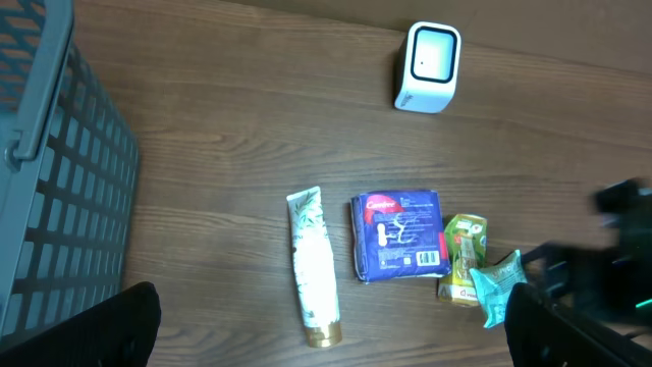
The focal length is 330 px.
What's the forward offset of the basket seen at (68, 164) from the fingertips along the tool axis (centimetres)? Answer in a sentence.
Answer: Along where the gripper points, the separation between its tips and the basket seen at (68, 164) is 19.0 centimetres.
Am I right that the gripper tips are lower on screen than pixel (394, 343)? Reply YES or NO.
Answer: NO.
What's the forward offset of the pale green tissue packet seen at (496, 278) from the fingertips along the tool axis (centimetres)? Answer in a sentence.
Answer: Along where the gripper points, the separation between its tips and the pale green tissue packet seen at (496, 278) is 28.3 centimetres.
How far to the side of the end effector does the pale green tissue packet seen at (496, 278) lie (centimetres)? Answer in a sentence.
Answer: The lateral move that lines the hand up with the pale green tissue packet seen at (496, 278) is 23.4 centimetres right.
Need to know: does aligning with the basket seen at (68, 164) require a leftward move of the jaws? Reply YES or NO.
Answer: YES
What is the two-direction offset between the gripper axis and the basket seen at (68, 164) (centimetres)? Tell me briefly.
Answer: Go 22.4 centimetres left and 3.7 centimetres down.
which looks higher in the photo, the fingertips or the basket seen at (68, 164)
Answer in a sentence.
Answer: The basket seen at (68, 164) is higher in the photo.
